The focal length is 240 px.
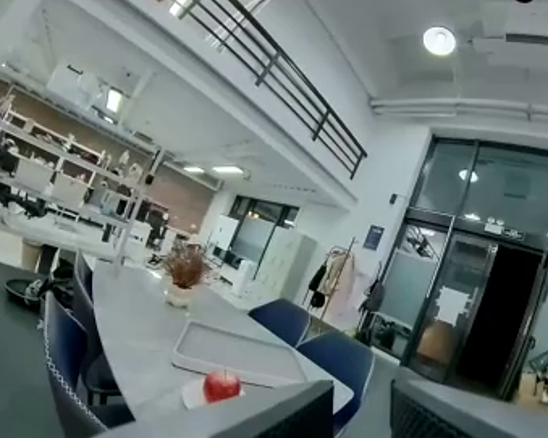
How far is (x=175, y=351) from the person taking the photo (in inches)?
22.80

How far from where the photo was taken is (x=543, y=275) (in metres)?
1.686

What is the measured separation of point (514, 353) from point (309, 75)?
5.240 meters

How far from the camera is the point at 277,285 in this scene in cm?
458.6

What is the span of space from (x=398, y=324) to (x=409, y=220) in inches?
73.65

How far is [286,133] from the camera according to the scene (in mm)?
3441

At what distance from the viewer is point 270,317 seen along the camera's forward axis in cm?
136.7

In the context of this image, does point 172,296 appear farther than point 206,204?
No

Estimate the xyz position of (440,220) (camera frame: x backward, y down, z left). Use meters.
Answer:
(-3.459, -0.067, -2.719)

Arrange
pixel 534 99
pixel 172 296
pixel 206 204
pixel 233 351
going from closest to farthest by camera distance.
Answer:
1. pixel 233 351
2. pixel 172 296
3. pixel 534 99
4. pixel 206 204

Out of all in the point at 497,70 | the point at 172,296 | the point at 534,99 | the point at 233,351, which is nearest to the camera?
the point at 233,351

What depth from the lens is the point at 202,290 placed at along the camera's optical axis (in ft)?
4.505

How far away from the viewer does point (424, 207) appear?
384.4cm

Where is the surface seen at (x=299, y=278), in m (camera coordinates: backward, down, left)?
(-4.699, 1.155, -0.470)

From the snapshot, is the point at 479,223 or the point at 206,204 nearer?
the point at 479,223

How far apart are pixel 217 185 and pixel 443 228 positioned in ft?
19.914

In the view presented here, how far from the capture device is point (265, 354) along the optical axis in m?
0.765

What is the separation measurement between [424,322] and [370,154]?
3.449m

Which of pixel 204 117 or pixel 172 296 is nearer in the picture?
pixel 172 296

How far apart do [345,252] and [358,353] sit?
2957 millimetres

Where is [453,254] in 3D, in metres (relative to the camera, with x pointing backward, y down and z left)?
(-3.120, 0.482, -2.777)

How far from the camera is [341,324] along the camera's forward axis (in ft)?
11.946

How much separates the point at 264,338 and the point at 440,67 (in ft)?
17.509
